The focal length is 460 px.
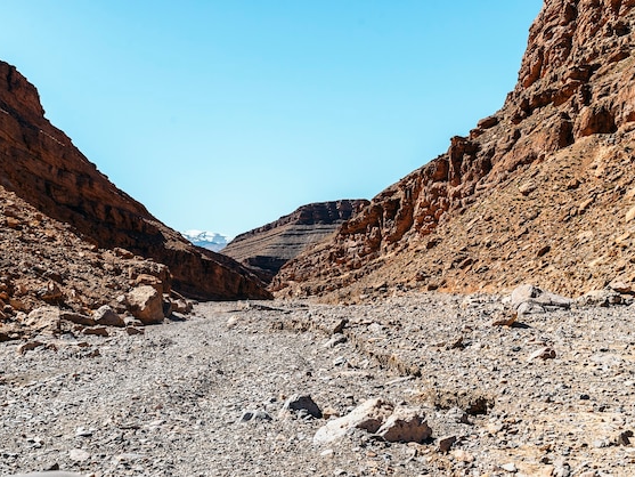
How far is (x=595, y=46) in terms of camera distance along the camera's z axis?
43.9 meters

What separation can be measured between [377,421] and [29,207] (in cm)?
3917

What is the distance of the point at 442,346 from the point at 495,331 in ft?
5.85

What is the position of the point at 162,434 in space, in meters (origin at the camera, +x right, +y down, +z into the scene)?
(-2.86, 3.61, 8.53)

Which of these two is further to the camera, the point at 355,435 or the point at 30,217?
the point at 30,217

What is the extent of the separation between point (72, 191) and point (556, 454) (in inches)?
2329

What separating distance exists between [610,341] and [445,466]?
23.9ft

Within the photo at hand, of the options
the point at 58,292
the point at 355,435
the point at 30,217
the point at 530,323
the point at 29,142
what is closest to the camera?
the point at 355,435

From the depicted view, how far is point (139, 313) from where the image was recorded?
29816 millimetres

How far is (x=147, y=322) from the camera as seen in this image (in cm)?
2990

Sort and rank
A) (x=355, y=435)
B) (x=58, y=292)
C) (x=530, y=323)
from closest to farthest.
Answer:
(x=355, y=435) → (x=530, y=323) → (x=58, y=292)

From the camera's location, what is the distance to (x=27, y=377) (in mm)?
13282

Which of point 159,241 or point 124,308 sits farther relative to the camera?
point 159,241

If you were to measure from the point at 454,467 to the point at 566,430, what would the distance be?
1.94 metres

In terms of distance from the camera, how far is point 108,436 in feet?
27.1

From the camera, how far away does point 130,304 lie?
99.3ft

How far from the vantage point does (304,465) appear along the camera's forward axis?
6865 mm

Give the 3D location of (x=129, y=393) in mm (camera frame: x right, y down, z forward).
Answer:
(-4594, 3779, 11320)

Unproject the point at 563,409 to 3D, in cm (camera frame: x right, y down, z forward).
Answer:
(428, 296, 787)

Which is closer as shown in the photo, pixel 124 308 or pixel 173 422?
pixel 173 422

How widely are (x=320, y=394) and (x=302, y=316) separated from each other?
16.2 m

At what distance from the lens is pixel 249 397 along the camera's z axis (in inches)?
426

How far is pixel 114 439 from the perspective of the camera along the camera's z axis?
26.6 ft
